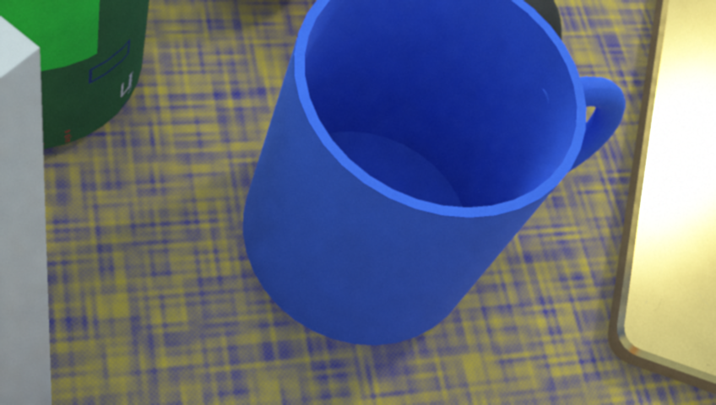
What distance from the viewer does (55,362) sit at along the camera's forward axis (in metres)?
0.349

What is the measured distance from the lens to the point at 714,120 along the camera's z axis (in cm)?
45.2

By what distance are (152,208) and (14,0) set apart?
10.3 cm

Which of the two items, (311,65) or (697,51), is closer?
(311,65)

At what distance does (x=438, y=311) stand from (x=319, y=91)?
0.088 metres

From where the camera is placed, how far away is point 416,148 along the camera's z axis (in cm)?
41.6

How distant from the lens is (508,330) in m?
0.395

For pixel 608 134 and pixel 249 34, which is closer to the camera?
pixel 608 134

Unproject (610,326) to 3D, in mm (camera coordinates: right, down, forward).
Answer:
(96, 47, 402)

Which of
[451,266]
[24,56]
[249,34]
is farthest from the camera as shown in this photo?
[249,34]

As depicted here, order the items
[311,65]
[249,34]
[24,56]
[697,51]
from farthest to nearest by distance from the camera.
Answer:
1. [697,51]
2. [249,34]
3. [311,65]
4. [24,56]

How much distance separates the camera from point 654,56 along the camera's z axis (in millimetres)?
465

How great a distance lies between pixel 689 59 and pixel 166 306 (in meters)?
0.253

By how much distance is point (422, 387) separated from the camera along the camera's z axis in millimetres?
376

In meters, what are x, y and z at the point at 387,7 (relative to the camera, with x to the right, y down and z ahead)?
(0.010, -0.064, 0.346)

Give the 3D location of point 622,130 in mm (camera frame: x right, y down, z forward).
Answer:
(113, -31, 453)

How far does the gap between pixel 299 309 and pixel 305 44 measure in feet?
0.339

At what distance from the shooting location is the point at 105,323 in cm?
36.0

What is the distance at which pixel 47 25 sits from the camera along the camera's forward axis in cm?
31.7

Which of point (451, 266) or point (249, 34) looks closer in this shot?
point (451, 266)

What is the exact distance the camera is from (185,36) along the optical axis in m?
0.422

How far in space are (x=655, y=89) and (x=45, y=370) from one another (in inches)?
11.56

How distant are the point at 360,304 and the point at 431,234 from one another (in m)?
0.057
